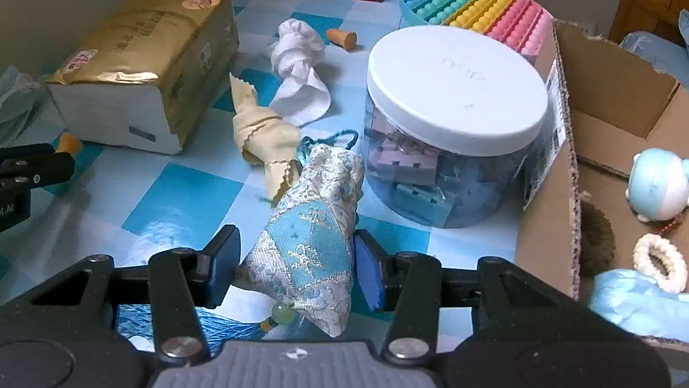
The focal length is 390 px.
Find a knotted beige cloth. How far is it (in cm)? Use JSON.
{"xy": [263, 134], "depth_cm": 21.8}
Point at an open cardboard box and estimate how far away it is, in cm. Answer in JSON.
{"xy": [620, 165], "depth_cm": 20.7}
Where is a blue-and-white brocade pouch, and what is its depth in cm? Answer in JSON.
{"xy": [310, 237], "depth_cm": 13.8}
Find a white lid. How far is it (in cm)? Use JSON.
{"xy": [454, 123], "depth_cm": 15.2}
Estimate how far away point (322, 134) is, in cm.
24.8
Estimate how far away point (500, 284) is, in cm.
8.2
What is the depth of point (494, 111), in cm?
15.6
